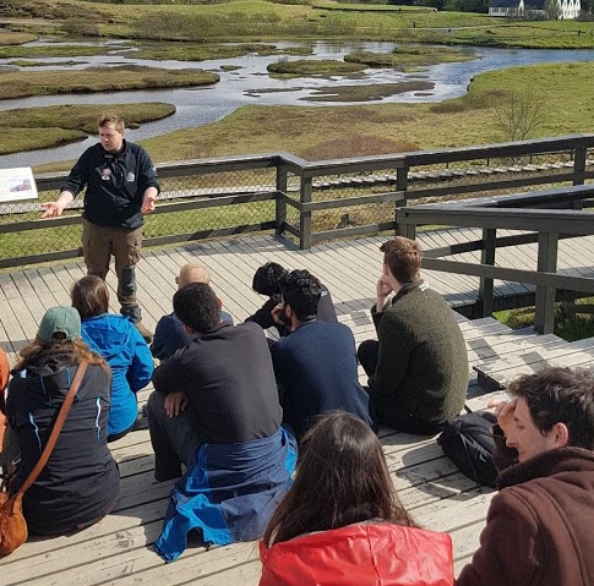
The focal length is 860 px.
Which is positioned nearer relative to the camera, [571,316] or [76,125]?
[571,316]

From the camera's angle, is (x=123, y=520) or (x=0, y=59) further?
(x=0, y=59)

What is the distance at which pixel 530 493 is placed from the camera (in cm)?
203

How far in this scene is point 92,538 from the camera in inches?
140

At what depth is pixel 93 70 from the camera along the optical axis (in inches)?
1886

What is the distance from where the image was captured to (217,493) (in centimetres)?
354

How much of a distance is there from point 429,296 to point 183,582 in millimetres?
1880

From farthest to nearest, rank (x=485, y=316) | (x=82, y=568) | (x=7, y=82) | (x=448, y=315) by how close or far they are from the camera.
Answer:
(x=7, y=82)
(x=485, y=316)
(x=448, y=315)
(x=82, y=568)

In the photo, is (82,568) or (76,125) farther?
(76,125)

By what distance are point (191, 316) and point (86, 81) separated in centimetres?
4108

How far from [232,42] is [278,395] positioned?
73.1 metres

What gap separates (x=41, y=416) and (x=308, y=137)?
23.2 metres

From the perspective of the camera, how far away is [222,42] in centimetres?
7323

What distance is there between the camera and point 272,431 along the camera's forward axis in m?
3.66

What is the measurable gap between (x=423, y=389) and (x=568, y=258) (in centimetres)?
469

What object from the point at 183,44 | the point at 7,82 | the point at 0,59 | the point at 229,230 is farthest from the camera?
the point at 183,44

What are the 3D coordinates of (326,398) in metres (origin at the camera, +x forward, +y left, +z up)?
(3.92, -0.13, -0.48)

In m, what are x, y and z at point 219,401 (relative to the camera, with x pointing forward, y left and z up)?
(3.58, 0.32, -0.45)

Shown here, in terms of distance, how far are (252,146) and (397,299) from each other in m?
20.6

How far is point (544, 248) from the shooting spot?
5735 mm

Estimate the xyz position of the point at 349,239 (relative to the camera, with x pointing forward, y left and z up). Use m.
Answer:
(9.22, -0.56, 0.58)

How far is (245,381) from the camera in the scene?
362cm

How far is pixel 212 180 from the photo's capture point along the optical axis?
18529mm
